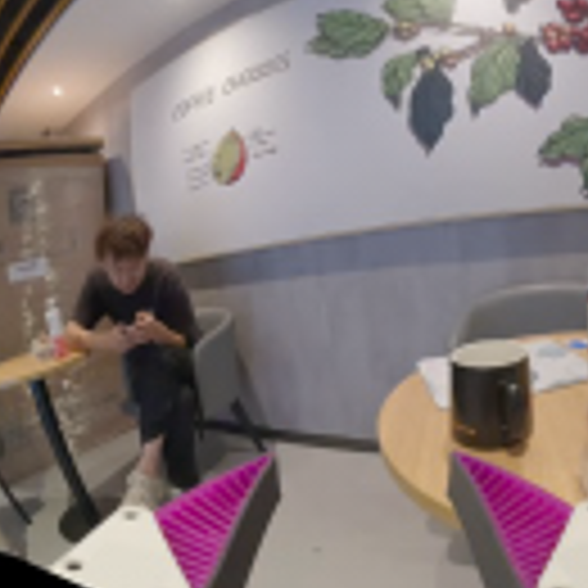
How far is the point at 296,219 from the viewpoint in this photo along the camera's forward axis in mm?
1701

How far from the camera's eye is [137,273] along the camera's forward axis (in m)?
1.42

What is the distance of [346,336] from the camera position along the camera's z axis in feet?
5.66

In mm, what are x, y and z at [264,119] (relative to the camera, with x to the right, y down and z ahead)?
(-158, -792, 1689)

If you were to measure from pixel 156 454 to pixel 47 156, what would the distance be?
6.131 ft

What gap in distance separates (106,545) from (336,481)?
170.3 cm

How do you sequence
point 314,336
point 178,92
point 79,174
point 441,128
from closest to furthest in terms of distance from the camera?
point 441,128
point 314,336
point 178,92
point 79,174

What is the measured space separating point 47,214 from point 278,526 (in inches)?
81.25

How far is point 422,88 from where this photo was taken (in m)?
1.31

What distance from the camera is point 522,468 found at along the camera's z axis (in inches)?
11.71

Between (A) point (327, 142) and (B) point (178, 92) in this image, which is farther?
(B) point (178, 92)

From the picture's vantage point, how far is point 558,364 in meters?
0.49

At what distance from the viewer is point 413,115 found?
135.0 cm

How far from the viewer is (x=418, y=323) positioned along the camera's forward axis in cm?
154.0

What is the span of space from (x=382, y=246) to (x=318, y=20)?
1076 mm

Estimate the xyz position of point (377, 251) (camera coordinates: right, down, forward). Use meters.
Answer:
(0.333, -0.176, 1.568)

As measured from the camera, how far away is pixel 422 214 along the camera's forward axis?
1415mm

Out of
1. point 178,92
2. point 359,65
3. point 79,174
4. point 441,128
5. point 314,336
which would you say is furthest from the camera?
point 79,174

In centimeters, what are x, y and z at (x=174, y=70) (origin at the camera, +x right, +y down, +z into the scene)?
(-74.3, -127.5, 193.7)

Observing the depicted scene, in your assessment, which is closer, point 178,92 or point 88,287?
point 88,287

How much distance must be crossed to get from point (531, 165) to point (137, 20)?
2119 mm

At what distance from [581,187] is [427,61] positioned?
752 millimetres
